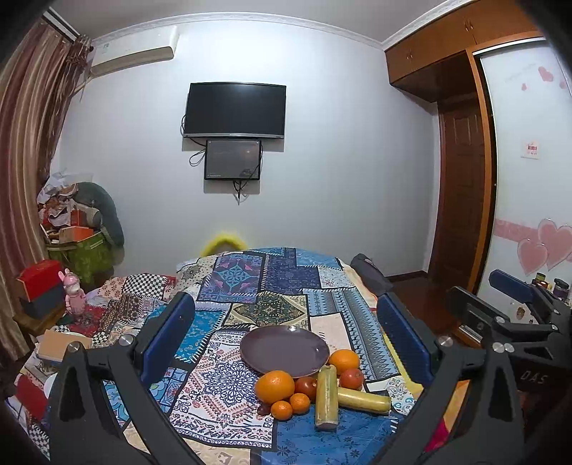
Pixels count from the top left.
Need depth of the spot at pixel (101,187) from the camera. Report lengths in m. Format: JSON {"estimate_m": 1.214}
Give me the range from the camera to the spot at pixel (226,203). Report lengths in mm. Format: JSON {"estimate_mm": 1572}
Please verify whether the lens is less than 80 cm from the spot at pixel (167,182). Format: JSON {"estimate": false}
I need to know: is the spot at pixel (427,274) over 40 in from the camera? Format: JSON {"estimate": true}
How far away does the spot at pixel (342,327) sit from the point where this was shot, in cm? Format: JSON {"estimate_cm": 52.1}
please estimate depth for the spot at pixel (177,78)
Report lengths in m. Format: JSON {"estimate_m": 1.261}
